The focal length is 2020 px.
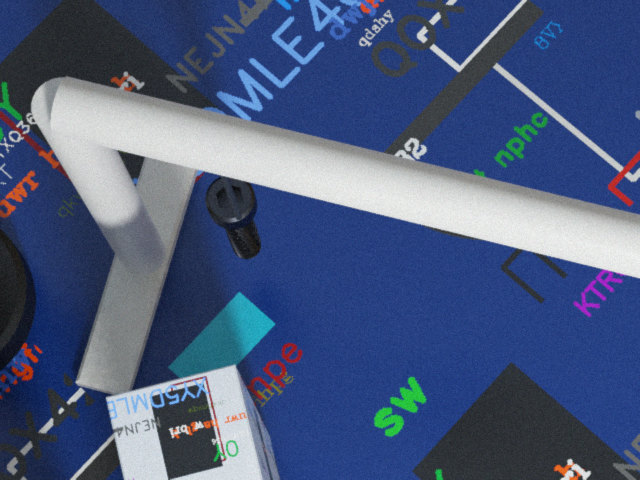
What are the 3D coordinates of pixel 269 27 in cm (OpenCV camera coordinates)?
(-2.9, -12.4, 117.4)

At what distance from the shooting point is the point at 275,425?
111.1 cm

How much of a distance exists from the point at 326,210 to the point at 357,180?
281 mm

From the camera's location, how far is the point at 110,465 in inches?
43.72

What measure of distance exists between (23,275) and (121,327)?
0.200 feet

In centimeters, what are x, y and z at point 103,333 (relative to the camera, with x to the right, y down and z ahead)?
(-12.0, 5.2, 111.9)

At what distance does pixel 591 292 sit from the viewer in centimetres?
112.0

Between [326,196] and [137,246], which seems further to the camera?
[137,246]

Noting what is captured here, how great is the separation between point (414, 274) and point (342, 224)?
0.164ft

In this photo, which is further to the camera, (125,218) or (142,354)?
(142,354)

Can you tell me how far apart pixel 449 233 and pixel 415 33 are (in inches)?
10.76

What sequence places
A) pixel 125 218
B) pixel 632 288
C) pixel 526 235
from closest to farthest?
pixel 526 235 → pixel 125 218 → pixel 632 288

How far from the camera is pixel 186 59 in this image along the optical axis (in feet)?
3.846

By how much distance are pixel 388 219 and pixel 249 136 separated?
280 millimetres

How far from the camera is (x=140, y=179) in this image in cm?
114.2

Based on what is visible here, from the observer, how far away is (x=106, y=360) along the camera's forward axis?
43.87 inches

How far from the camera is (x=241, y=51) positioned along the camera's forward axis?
117.1cm

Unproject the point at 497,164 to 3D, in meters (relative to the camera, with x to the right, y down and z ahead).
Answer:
(0.100, -0.043, 1.144)

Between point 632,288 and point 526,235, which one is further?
point 632,288

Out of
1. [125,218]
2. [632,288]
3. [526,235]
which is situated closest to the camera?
[526,235]

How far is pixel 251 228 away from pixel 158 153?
0.166m

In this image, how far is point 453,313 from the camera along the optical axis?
112.2cm

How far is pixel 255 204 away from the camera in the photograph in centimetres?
100.2
